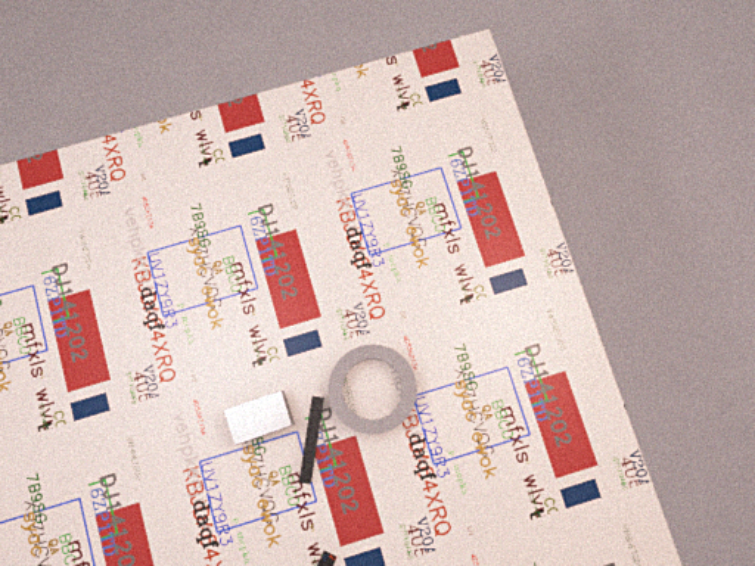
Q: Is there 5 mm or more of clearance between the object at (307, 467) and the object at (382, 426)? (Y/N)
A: Y
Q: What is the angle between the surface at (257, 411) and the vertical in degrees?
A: 90°
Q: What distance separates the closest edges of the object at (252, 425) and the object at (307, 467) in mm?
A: 17 mm
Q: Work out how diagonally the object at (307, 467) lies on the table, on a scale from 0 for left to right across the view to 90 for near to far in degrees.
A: 82°
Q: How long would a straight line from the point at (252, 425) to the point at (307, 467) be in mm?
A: 87 mm
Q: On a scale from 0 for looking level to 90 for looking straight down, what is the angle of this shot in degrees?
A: 80°
